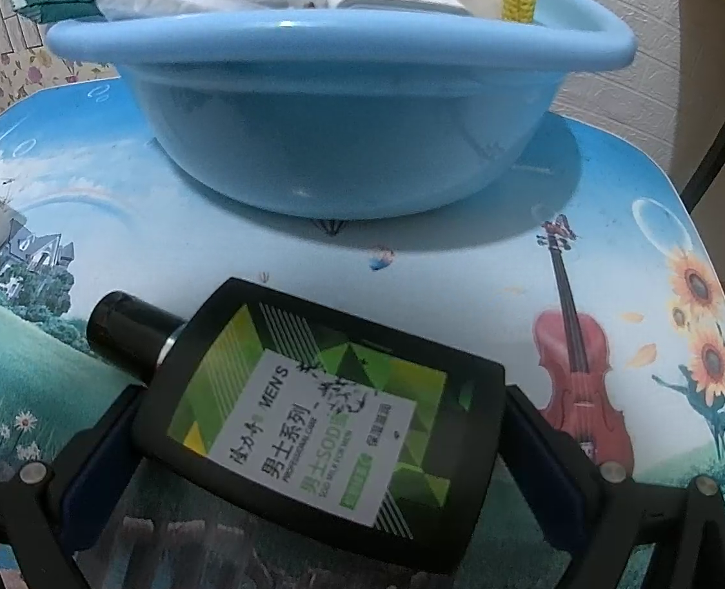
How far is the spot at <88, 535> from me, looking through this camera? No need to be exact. 6 cm.
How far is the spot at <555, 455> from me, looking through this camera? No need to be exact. 8 cm.
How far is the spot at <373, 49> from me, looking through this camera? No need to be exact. 6 cm.
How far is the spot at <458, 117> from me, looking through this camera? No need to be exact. 10 cm.
